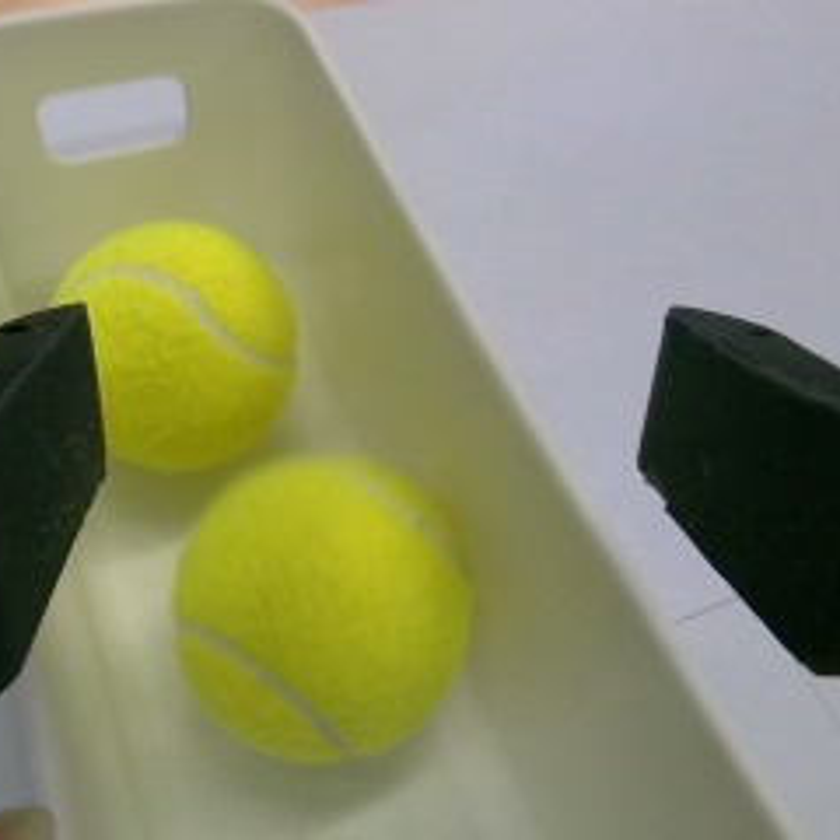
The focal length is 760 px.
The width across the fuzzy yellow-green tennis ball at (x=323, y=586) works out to 6 cm.
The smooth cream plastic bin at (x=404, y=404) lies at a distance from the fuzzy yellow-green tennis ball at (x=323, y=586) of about 6 cm.
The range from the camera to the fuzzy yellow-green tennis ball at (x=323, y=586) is 15 cm.
